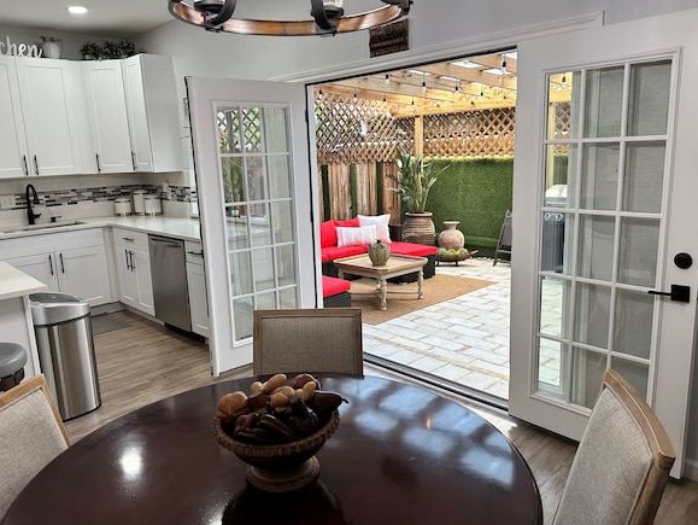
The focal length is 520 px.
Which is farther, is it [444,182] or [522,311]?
[444,182]

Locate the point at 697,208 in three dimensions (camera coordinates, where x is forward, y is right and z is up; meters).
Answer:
(2.03, 1.34, 0.21)

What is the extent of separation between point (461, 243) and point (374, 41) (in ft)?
14.9

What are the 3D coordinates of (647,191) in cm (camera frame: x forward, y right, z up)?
(219, 124, 30)

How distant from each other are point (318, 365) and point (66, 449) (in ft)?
2.86

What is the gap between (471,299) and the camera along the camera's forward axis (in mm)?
5292

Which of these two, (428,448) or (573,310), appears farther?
(573,310)

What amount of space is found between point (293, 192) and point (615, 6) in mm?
2173

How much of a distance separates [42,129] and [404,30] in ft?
11.7

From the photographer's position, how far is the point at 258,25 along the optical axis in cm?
161

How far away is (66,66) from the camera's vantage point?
4.73 meters

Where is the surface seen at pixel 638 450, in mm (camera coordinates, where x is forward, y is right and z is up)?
(1067, 582, -378)

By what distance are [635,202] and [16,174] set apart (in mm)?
4796

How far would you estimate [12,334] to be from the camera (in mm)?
2531

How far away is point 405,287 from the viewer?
583 cm

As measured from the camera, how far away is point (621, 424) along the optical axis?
117 cm

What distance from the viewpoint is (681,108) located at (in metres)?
2.01

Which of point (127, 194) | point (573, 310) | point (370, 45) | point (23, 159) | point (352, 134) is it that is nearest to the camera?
point (573, 310)

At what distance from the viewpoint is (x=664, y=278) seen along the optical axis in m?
2.15

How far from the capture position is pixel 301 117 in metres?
3.61

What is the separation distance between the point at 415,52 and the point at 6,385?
2593 millimetres

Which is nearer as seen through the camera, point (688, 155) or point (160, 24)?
point (688, 155)

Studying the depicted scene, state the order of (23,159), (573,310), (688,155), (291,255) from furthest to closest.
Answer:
(23,159) → (291,255) → (573,310) → (688,155)
